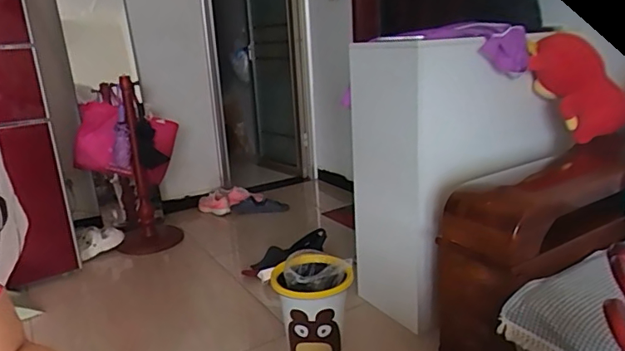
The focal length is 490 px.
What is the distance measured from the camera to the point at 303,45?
2886 millimetres

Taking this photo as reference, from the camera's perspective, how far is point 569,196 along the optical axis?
1.253m

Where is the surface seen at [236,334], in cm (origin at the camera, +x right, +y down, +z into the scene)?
(-28.1, 58.9, 180.9)

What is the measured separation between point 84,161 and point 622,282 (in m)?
2.380

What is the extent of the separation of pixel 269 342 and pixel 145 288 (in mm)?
935

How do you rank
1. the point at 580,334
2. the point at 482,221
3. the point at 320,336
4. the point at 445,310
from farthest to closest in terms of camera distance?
the point at 320,336 → the point at 445,310 → the point at 482,221 → the point at 580,334

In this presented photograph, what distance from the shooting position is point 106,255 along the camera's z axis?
2.352 m

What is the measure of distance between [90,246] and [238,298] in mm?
867

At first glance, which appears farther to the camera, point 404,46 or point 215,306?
point 215,306

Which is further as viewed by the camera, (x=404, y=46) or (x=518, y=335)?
(x=404, y=46)

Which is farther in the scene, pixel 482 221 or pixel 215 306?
pixel 215 306

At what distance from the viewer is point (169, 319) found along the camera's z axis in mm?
2114

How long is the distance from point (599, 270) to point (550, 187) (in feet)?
0.787

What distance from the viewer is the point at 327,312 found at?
148.0 centimetres

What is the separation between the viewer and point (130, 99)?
7.677 ft

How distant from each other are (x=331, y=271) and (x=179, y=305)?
3.027 feet

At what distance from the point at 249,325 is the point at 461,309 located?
2.817 feet

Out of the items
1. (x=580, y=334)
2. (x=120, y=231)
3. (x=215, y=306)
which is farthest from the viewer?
(x=120, y=231)

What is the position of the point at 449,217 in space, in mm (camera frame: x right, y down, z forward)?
(347, 108, 1243)

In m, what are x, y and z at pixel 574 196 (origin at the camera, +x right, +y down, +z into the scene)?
(0.672, 0.053, 1.255)

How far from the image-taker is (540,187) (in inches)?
51.03

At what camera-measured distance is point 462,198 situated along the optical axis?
1.226 meters

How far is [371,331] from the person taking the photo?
159.3 cm
